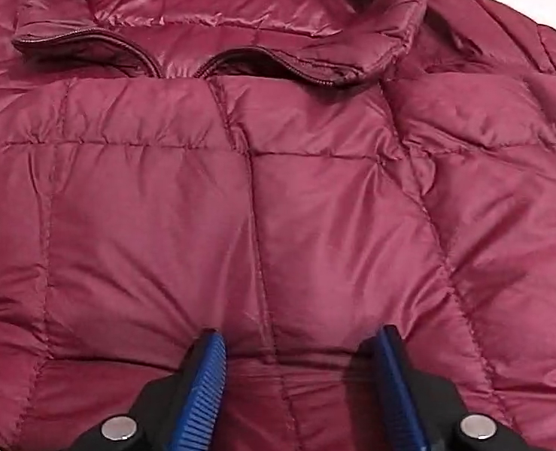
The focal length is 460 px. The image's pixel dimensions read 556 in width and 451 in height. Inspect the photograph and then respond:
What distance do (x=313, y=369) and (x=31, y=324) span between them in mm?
78

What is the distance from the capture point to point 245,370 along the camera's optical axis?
0.369 ft

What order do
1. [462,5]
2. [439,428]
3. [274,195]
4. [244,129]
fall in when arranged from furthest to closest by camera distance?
[462,5] → [244,129] → [274,195] → [439,428]

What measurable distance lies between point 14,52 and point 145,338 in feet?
0.565

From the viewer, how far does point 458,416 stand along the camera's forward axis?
77 millimetres

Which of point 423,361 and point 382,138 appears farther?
point 382,138

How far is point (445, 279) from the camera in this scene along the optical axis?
118 mm

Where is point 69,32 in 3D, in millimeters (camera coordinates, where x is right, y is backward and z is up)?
(-97, -187, 88)

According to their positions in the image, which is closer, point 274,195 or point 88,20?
point 274,195

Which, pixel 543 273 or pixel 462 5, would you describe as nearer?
pixel 543 273

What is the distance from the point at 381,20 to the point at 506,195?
0.091m

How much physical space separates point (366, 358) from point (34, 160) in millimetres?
122

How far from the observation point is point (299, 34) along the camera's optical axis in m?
0.222

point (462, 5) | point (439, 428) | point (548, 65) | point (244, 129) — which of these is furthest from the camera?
point (462, 5)

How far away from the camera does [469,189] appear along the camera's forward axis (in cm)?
13.6

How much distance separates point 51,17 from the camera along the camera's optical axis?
0.642 feet

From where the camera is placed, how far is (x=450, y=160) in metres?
0.145

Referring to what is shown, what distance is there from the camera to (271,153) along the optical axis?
14.6cm

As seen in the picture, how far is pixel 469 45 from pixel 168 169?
14.8 centimetres

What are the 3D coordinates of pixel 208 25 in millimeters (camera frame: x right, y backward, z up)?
(-37, -226, 104)

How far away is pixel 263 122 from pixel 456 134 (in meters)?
0.068

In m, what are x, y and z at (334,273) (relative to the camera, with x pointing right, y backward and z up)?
(0.014, -0.119, -0.012)

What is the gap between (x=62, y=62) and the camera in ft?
0.638
